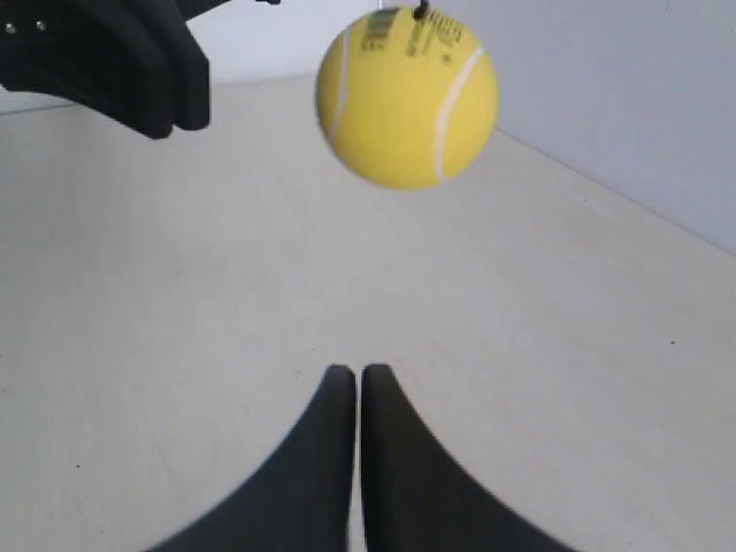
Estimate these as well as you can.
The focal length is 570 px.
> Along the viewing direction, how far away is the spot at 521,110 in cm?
67.0 centimeters
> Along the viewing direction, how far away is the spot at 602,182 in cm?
59.0 centimeters
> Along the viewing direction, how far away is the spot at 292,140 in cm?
67.2 centimeters
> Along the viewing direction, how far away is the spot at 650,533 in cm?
26.9 centimeters
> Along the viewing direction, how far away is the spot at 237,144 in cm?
65.9 centimeters
